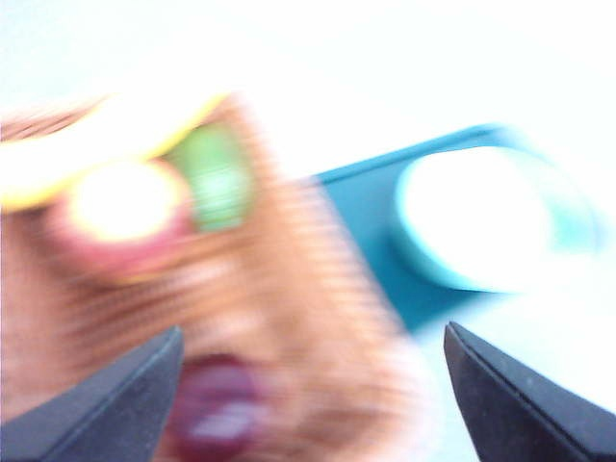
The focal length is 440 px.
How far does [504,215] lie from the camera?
36.7 centimetres

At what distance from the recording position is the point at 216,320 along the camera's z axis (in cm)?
30.2

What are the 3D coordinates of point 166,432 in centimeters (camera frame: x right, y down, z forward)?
(-7.6, 10.3, 22.4)

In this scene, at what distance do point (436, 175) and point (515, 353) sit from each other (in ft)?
0.518

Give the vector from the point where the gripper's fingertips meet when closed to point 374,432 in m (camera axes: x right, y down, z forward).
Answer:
(0.031, 0.079, 0.114)

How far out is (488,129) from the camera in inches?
19.41

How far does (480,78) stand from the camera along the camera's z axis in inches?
21.27

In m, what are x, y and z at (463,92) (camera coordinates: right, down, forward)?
(0.174, -0.164, 0.517)

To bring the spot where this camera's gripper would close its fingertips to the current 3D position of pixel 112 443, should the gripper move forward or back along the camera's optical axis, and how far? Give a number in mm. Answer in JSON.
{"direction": "back", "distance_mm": 35}

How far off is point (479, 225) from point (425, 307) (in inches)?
3.19

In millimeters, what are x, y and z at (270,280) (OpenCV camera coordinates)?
(-31, 35, 308)

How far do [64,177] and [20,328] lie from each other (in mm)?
91

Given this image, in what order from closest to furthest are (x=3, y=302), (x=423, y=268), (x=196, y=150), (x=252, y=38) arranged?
(x=3, y=302) → (x=196, y=150) → (x=423, y=268) → (x=252, y=38)

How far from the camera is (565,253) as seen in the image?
41.8 centimetres

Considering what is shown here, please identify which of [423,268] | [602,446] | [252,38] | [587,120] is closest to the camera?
[602,446]

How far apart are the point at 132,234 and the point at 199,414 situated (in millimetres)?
108

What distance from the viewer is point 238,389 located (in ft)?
0.761

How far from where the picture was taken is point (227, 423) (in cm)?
22.5

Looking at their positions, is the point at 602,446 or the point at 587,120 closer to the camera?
the point at 602,446

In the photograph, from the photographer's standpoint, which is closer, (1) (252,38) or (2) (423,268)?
(2) (423,268)

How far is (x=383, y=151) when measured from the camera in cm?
43.6

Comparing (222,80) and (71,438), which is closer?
(71,438)

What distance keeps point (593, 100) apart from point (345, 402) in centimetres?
53.6

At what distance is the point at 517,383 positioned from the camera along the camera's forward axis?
0.286 ft

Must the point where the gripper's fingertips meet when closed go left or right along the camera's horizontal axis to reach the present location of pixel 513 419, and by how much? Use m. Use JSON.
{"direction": "right", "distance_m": 0.038}

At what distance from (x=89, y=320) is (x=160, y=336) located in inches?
7.85

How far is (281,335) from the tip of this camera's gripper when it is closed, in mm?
188
